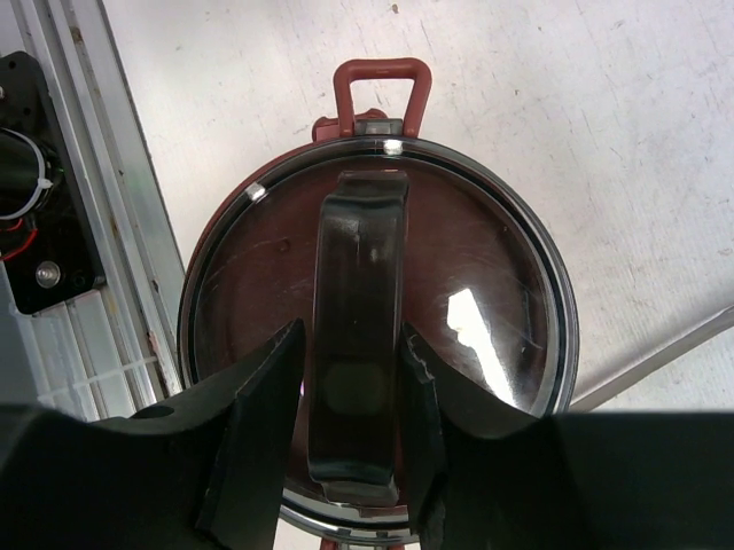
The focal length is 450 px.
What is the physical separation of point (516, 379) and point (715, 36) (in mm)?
297

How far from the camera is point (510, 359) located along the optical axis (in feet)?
0.515

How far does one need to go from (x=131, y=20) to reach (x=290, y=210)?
293 millimetres

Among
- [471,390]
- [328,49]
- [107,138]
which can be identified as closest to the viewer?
[471,390]

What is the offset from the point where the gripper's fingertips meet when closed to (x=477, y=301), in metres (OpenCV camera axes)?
(0.045, -0.009, 0.009)

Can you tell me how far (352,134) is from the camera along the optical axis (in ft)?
0.548

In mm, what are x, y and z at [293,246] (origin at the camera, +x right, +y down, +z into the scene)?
(-28, -13, 169)

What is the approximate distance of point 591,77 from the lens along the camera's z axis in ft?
0.989

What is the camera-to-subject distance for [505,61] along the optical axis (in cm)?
30.9

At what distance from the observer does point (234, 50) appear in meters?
0.333

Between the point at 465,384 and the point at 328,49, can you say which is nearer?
the point at 465,384

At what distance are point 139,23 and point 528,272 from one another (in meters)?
0.358

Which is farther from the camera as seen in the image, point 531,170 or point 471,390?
point 531,170

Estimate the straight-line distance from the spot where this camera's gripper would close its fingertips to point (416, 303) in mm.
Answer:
27

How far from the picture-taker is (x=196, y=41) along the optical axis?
0.338 m

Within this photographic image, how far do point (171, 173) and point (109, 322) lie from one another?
0.123 meters

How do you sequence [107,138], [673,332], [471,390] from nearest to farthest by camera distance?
[471,390] → [673,332] → [107,138]

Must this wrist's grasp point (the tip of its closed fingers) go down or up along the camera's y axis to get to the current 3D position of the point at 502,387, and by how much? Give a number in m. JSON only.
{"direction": "down", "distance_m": 0.021}

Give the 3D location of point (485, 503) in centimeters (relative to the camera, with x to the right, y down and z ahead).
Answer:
(1.4, 2.6, 5.2)

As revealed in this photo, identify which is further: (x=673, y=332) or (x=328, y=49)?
(x=328, y=49)

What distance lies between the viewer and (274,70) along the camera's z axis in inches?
12.95

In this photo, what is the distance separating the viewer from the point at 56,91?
354 millimetres

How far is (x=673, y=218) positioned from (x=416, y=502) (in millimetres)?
291

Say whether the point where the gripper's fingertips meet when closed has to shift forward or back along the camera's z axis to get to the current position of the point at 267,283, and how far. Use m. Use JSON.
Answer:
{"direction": "forward", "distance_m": 0.019}

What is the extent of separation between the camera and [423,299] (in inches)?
6.25

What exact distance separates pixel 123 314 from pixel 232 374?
288 mm

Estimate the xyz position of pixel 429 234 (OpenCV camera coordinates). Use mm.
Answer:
(22, -17, 160)
